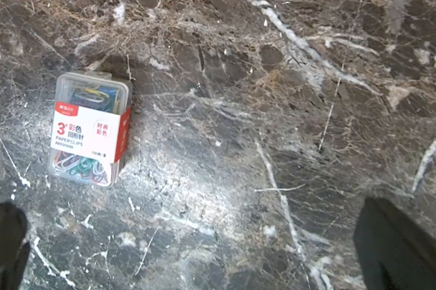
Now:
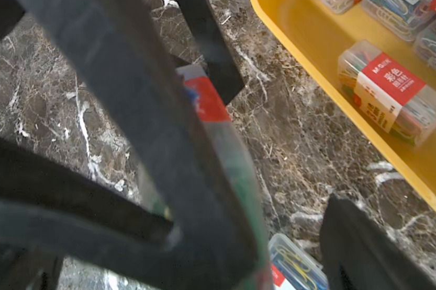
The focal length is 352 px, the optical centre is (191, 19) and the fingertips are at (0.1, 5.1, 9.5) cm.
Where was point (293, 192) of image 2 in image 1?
[67, 30]
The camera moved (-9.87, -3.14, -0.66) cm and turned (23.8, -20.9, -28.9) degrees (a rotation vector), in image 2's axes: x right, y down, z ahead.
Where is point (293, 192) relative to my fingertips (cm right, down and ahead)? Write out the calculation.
Match in image 1: (67, 30)
Lens distortion: small
Corrected for the turn = (67, 30) rotated by (-23.8, 20.9, 28.9) degrees = (166, 144)
Shift in x = 166 - 293 = -127 px
Pixels from centre = 166 - 191 = -25 px
Depth = (focal length * move right - pixels from centre * move ahead) / shift = (352 * (-9.87) - (-25) * (-0.66)) / (-127) = (-3474.24 - 16.5) / (-127) = -3490.74 / (-127) = 27.5 cm
Right of the camera ~ 8.0 cm
Down from the camera ~ 12.6 cm
Offset = (right, down, depth) - fingertips = (8.0, 12.6, 27.5) - (0.1, 5.1, 9.5) = (7.9, 7.5, 18.0) cm
Between the fingers? no
